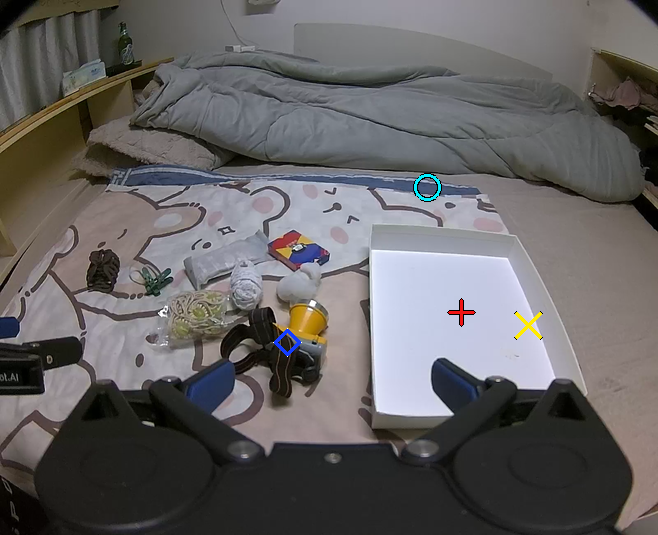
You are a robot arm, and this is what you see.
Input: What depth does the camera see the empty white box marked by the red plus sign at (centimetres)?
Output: 42.1 centimeters
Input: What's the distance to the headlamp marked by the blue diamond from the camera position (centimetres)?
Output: 30.7 centimeters
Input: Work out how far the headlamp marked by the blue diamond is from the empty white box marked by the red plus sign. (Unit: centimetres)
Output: 26.2 centimeters
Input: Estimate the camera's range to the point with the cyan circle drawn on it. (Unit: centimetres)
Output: 67.6 centimeters
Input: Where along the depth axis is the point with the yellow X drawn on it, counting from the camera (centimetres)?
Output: 40.1 centimeters
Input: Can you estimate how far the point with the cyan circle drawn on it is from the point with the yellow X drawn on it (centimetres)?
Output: 40.8 centimeters
